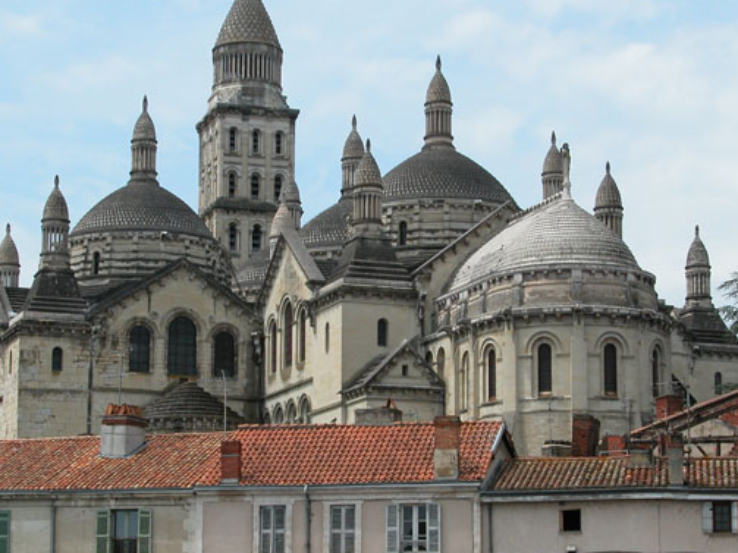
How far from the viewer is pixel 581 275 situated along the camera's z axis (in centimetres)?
6673

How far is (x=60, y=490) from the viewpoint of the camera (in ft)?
134

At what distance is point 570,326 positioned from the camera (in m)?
65.9

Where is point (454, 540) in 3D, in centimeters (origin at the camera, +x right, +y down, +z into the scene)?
(165, 513, 3899)

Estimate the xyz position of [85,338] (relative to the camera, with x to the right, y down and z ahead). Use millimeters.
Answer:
(-11012, 2395, 77945)

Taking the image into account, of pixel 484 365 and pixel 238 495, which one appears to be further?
pixel 484 365

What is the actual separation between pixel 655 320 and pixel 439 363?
821cm

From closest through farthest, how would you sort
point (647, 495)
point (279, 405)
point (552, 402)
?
point (647, 495) → point (552, 402) → point (279, 405)

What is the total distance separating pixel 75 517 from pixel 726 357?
4396 cm

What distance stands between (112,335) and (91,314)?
3.75 ft

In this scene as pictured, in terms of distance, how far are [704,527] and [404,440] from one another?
6634 millimetres

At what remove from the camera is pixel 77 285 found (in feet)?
262

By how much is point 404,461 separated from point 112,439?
265 inches

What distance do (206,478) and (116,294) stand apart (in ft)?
130

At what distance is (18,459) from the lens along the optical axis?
4323 cm

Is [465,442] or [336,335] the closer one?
[465,442]

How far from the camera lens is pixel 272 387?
79.2 m

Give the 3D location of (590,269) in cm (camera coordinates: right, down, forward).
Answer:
(735, -24, 6687)

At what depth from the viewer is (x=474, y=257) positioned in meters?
74.4

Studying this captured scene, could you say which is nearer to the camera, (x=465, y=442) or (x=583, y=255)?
(x=465, y=442)

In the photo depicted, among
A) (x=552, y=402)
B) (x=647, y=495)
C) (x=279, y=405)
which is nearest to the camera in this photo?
(x=647, y=495)

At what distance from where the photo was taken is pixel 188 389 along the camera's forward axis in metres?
71.7

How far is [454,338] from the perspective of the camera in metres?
69.9
